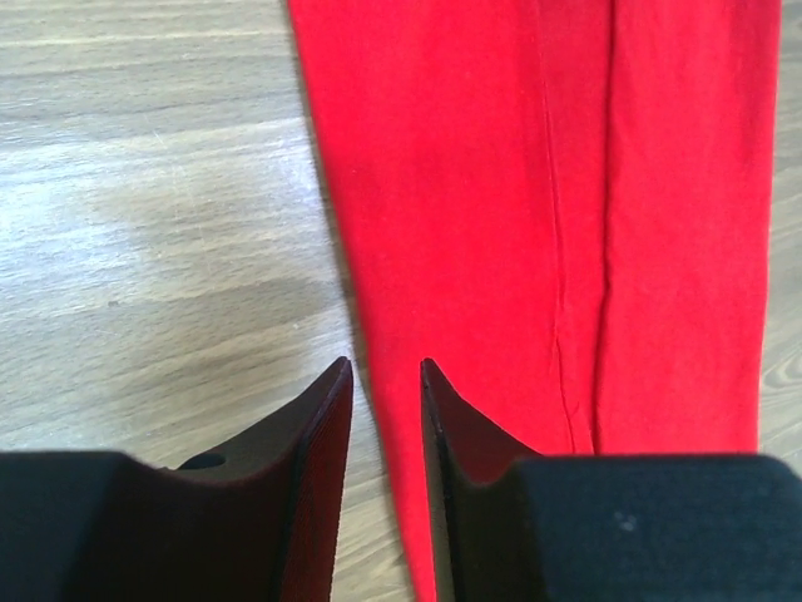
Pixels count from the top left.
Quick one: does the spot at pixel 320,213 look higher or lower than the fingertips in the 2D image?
Higher.

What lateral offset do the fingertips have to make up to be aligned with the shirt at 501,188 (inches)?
Right by 1.9 inches.

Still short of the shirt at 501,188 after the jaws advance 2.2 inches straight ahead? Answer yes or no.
Yes.

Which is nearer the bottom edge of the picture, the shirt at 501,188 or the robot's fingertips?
The robot's fingertips.

